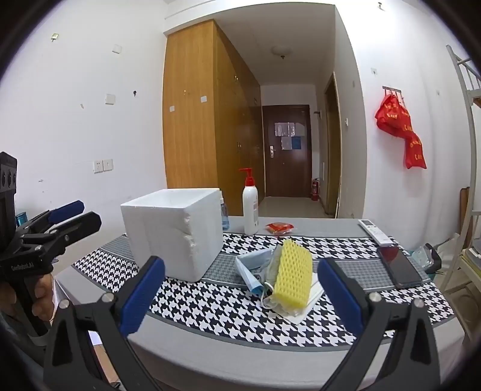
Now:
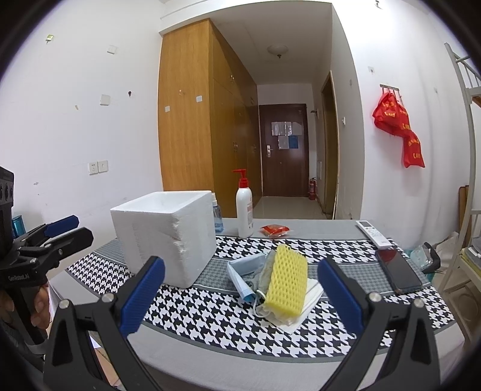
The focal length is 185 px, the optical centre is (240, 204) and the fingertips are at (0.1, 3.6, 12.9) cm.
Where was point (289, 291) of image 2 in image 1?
[295, 283]
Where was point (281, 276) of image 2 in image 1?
[288, 268]
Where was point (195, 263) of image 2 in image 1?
[204, 258]
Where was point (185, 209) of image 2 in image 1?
[195, 204]
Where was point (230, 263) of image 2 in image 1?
[238, 258]
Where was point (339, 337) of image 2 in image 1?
[343, 327]
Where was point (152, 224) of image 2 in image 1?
[163, 219]
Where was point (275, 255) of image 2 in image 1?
[281, 249]
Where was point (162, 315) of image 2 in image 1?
[171, 308]
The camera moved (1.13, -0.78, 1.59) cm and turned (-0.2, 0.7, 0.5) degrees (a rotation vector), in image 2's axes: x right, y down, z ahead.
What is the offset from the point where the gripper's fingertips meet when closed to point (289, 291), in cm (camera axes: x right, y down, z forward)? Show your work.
Match in image 1: (295, 283)
Lens distortion: too large to triangulate
Depth ≈ 24.3 cm
Right of the camera ≈ 7.0 cm
Down from the camera ≈ 12.7 cm
Offset = (right, down, depth) − fingertips = (7.0, 12.7, 24.3) − (0.1, 3.6, 12.9) = (6.9, 9.1, 11.4) cm
Between the fingers? no
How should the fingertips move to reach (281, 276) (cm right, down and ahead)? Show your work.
Match in image 1: (288, 268)
Lens distortion: small
With the camera's turn undone = (288, 268) rotated by (0.2, -0.7, -0.5) degrees = (286, 267)
Parallax in y = 267 − 276 = -9 px, too small to triangulate
Depth ≈ 25.9 cm
Right of the camera ≈ 6.1 cm
Down from the camera ≈ 10.8 cm
Offset = (right, down, depth) − fingertips = (6.1, 10.8, 25.9) − (0.1, 3.6, 12.9) = (6.0, 7.2, 13.0) cm
Between the fingers? no
